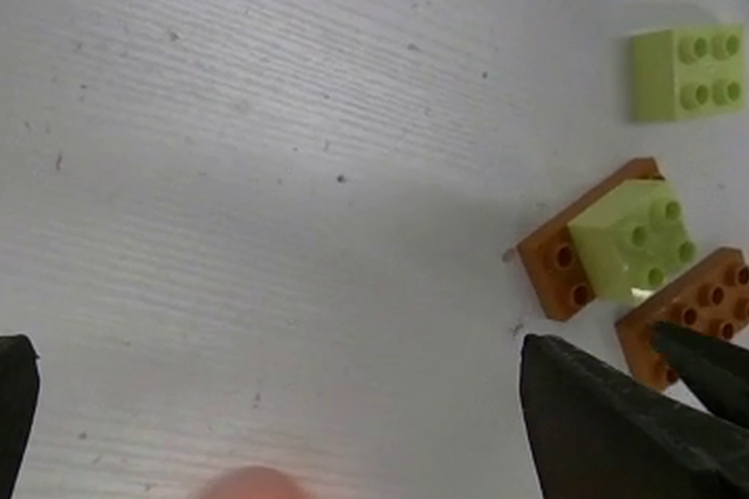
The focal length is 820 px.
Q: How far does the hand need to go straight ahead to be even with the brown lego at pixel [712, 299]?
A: 4.1 inches along the approach axis.
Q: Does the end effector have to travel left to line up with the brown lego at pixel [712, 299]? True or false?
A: false
